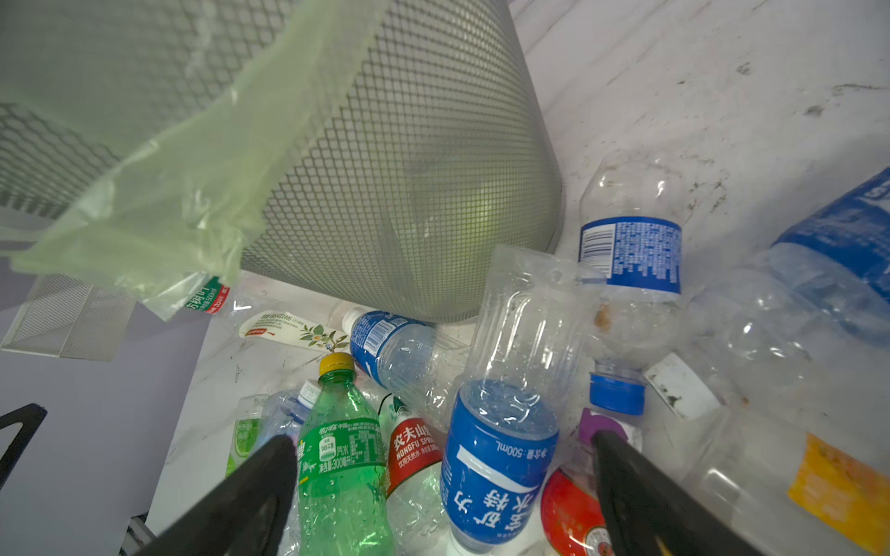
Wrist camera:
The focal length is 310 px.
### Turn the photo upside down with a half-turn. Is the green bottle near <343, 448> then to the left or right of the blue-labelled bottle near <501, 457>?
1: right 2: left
1: right

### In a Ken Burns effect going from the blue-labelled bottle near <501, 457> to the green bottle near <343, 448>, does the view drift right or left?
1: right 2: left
2: left

